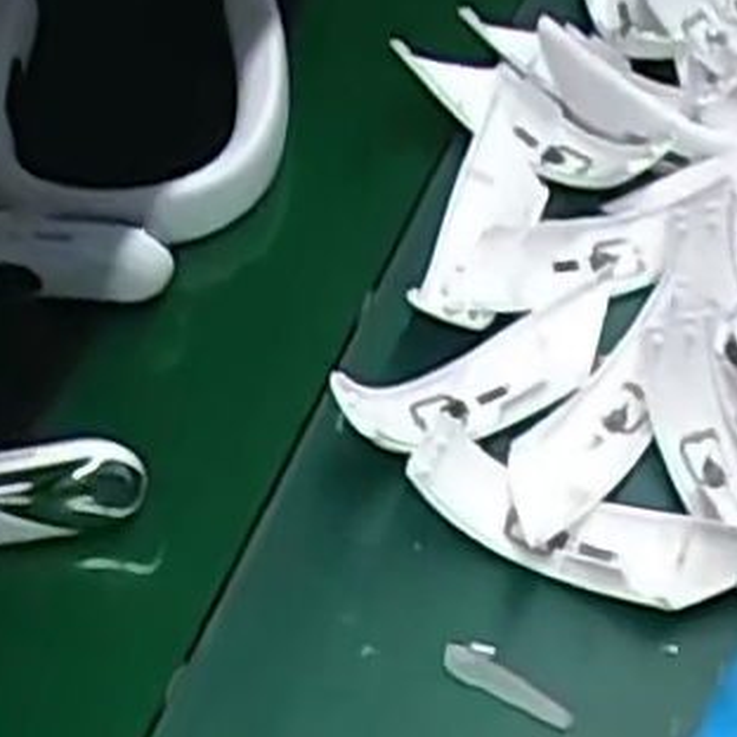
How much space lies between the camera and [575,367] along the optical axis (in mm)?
705

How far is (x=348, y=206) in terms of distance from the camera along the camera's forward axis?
78.6 centimetres

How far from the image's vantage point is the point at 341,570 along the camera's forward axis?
64.5cm

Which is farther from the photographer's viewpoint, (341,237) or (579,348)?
(341,237)

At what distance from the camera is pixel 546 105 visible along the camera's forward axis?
2.731ft

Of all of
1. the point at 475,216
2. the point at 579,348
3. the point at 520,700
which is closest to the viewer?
the point at 520,700

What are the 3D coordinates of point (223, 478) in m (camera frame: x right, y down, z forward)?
(-0.082, 0.062, 0.769)

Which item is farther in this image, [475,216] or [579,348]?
[475,216]

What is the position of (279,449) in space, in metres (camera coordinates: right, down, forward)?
(-0.050, 0.046, 0.769)

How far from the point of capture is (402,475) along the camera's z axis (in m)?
0.660

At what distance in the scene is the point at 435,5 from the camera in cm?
86.0

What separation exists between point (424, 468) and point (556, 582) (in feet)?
0.276

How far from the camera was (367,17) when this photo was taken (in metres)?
0.840

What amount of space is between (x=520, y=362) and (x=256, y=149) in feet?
0.645

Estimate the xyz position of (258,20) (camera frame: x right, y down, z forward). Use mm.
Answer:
(-67, -212, 852)

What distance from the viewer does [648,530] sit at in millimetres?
660

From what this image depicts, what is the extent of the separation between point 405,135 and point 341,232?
0.073m

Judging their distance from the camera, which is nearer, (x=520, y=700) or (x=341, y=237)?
(x=520, y=700)

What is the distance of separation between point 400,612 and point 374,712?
0.162 ft

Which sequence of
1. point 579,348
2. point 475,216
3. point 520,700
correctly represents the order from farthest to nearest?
point 475,216, point 579,348, point 520,700

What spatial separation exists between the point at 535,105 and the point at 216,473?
0.967 ft

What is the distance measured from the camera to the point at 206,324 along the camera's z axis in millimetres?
758

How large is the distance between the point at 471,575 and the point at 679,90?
1.159 ft
